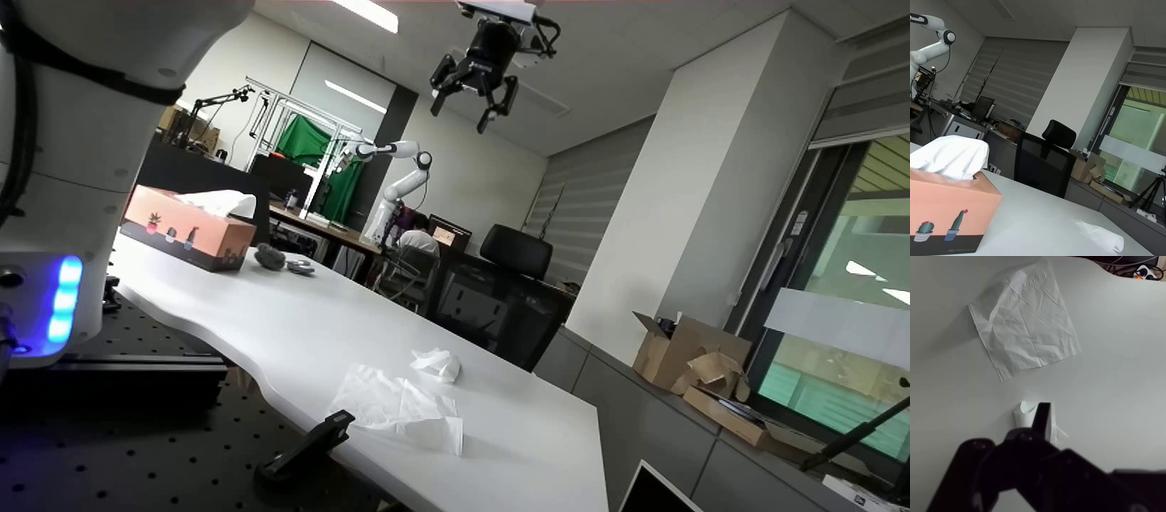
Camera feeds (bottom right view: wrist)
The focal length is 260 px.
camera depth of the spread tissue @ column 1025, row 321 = 59.7 centimetres
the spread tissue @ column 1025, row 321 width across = 20.6 centimetres
